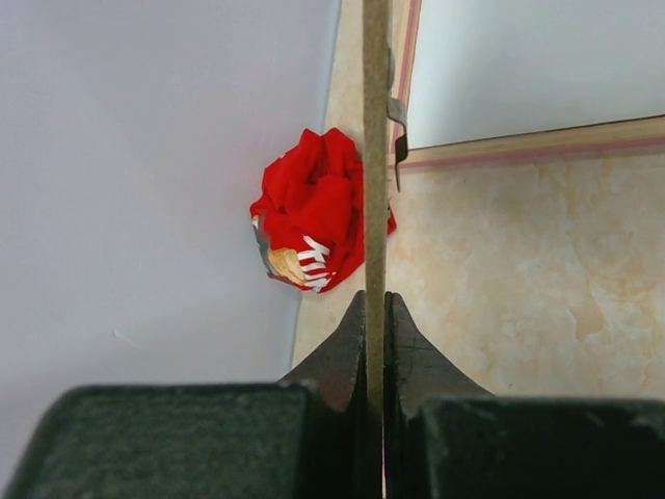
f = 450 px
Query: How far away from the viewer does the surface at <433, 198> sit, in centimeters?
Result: about 53.2cm
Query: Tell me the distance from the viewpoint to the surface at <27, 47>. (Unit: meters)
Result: about 0.558m
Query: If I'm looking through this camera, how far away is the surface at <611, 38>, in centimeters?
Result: about 37.8cm
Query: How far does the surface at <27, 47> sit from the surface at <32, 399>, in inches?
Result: about 16.4in
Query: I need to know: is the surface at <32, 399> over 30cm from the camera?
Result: yes
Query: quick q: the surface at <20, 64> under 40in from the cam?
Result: yes
